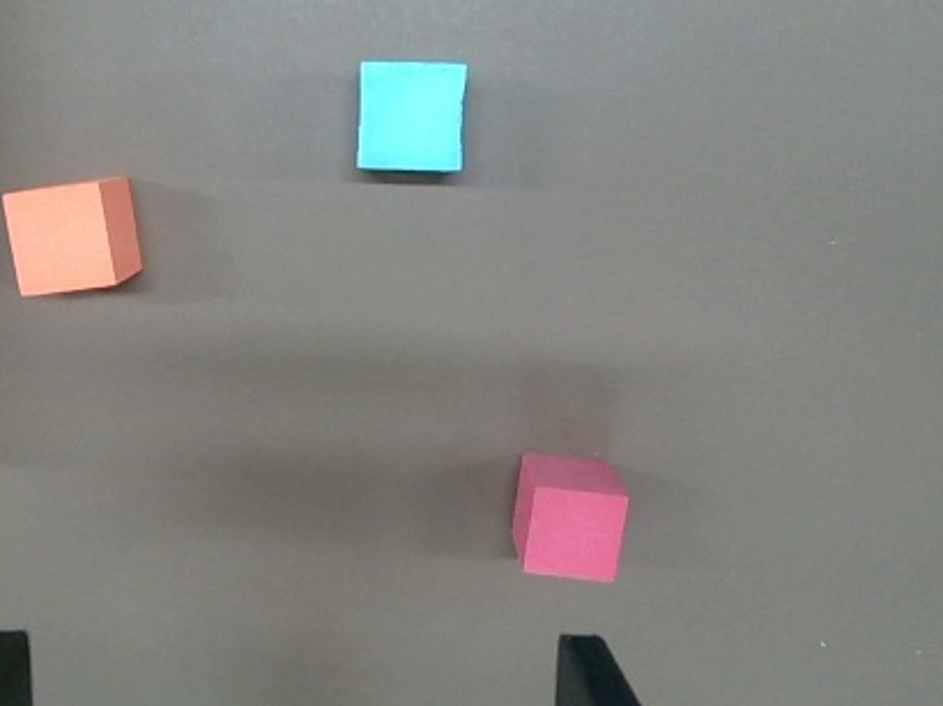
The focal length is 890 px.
forward distance from fingertips along the tool axis to the red block at (569, 497): 382 millimetres
sideways move to the red block at (569, 497): right: 143 millimetres
